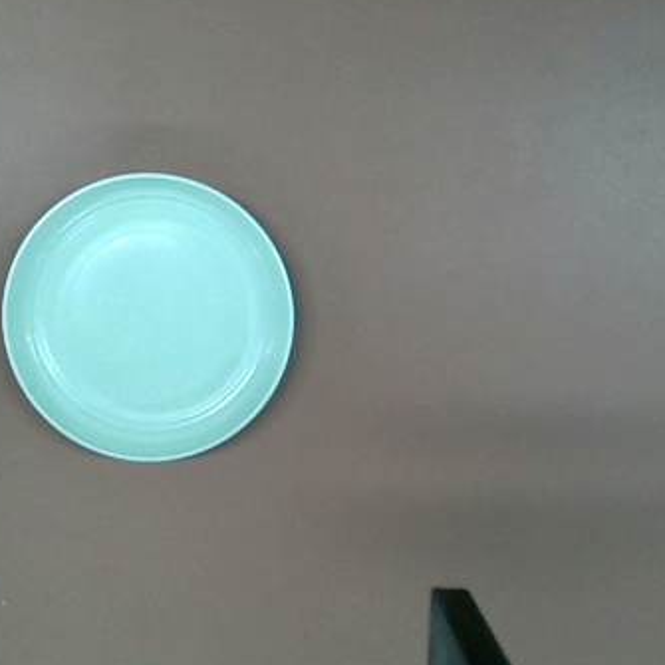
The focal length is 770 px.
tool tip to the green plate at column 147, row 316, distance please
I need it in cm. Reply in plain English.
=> Roughly 39.3 centimeters.
